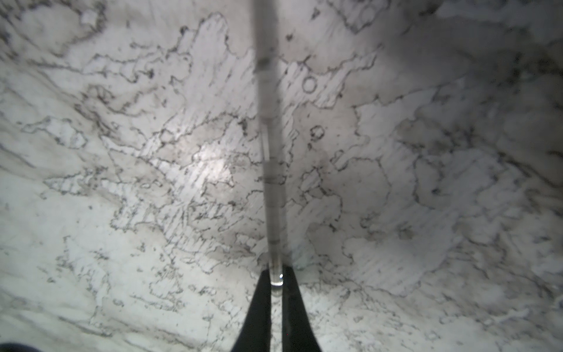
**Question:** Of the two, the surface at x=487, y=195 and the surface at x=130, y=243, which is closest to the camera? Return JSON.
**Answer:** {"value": "surface at x=487, y=195"}

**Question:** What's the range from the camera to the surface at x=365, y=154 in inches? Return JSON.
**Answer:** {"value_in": 2.9}

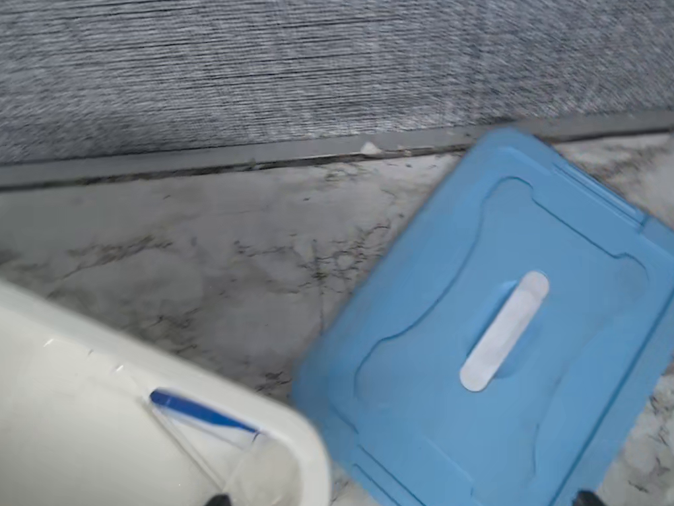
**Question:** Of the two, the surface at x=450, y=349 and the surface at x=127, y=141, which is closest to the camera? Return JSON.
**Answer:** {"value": "surface at x=450, y=349"}

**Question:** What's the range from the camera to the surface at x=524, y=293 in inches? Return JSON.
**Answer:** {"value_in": 14.7}

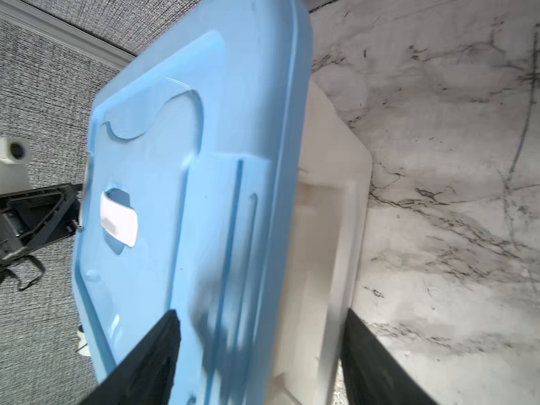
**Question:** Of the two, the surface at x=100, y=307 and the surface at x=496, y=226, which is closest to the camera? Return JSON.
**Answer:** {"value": "surface at x=496, y=226"}

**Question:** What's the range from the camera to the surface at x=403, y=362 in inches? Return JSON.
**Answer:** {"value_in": 8.0}

